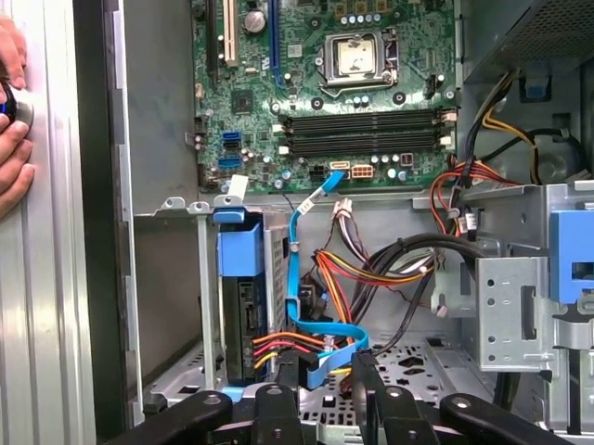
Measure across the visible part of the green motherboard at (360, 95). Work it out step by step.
Real size ~ 24.4 cm
Endpoints: (195, 95), (455, 95)
Size in pixels = 455 - 195 = 260 px
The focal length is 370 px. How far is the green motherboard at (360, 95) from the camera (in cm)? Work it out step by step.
Depth = focal length * real size / size in pixels = 370 * 24.4 / 260 = 34.7 cm
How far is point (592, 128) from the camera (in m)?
0.31
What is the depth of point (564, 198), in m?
0.19
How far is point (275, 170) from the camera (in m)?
0.35
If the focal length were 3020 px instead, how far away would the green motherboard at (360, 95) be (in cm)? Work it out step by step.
Depth = focal length * real size / size in pixels = 3020 * 24.4 / 260 = 283.4 cm
